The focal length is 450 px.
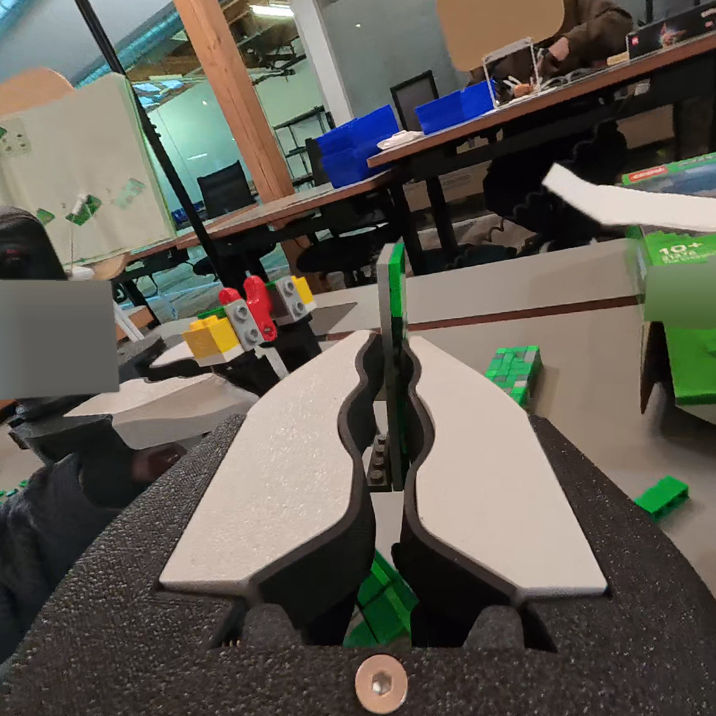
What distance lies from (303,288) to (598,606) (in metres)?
0.143

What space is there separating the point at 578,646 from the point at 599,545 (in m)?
0.017

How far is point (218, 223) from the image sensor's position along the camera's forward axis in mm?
2695

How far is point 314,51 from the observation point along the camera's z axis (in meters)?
3.727

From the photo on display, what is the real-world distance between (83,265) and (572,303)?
55.2 cm

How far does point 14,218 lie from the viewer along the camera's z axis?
21.8 centimetres

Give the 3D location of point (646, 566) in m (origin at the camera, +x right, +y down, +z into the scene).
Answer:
(0.043, 0.031, 0.062)

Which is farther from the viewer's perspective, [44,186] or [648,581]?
[44,186]

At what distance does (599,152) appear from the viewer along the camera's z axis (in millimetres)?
1660

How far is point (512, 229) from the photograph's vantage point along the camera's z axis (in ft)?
10.726

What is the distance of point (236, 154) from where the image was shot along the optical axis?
15.644 feet

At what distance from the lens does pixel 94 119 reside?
1.724 ft

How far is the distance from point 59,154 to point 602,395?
0.613 meters

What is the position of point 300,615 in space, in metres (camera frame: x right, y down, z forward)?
(-0.008, 0.040, 0.069)

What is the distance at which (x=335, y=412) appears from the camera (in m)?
0.095

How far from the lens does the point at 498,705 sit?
45 millimetres

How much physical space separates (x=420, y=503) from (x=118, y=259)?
583mm

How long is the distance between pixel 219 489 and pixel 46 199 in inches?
24.42

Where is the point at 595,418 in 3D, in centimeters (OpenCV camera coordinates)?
(14.8, 3.8, 26.5)
